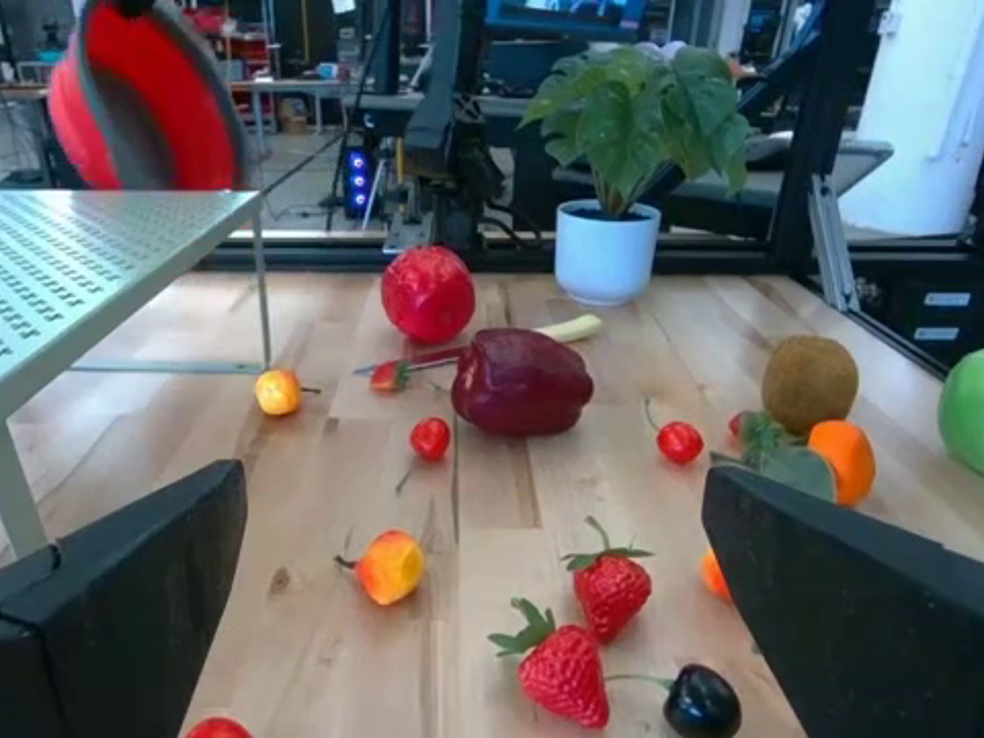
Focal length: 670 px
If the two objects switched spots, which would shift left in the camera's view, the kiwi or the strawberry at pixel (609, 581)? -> the kiwi
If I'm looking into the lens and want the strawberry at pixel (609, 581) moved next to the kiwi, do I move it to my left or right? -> left
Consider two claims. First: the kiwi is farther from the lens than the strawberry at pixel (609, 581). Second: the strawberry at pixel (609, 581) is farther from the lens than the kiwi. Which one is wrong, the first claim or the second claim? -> the second claim
